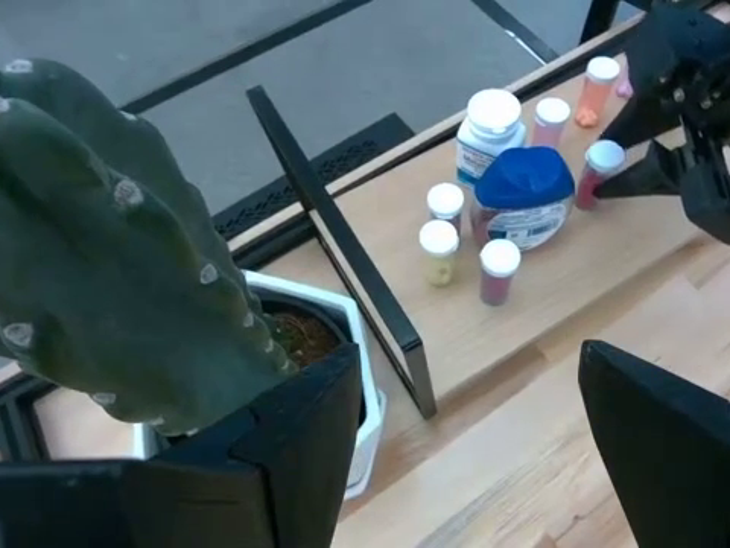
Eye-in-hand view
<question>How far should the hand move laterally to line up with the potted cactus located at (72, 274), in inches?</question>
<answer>Taken left-right from the claw, the potted cactus located at (72, 274) is located 3.1 inches to the left.</answer>
